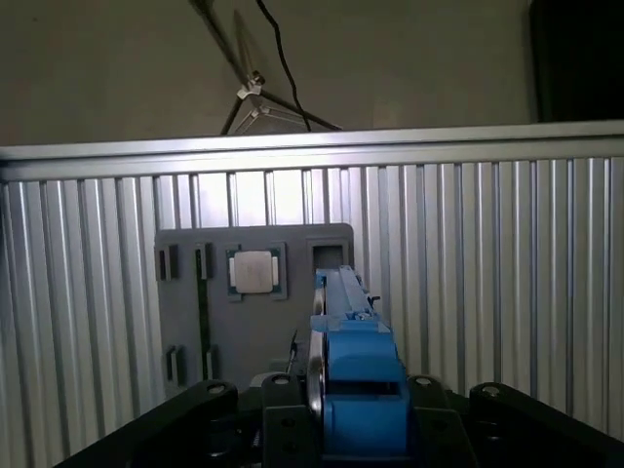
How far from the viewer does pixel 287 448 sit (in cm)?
8.0

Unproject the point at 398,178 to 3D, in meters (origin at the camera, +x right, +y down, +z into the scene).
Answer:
(0.091, -0.063, 0.404)

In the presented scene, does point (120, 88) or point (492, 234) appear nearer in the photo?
point (492, 234)

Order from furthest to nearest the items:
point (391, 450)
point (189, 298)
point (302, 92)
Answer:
point (302, 92)
point (189, 298)
point (391, 450)

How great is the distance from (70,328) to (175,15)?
1.087 meters

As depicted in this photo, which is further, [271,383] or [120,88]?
[120,88]

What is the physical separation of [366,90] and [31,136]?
1.044 meters

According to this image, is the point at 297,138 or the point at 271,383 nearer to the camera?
the point at 271,383

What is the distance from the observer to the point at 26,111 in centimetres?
118.6

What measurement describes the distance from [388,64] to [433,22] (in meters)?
0.188

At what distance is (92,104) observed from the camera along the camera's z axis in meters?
1.169

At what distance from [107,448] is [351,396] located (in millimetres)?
60

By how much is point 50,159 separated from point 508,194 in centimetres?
48.2

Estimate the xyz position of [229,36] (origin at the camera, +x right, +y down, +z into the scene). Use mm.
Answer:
(-243, -604, 1141)

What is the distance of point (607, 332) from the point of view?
16.34 inches

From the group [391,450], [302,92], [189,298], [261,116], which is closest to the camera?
[391,450]

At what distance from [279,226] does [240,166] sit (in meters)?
0.075

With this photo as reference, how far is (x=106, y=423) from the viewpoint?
0.412m

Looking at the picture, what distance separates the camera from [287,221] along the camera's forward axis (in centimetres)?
40.4

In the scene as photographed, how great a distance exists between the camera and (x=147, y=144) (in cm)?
39.8

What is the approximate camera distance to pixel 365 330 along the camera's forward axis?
12.4 centimetres

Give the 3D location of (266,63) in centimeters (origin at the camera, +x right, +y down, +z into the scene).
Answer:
(-13.3, -52.2, 114.2)

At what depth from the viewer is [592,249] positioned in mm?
409
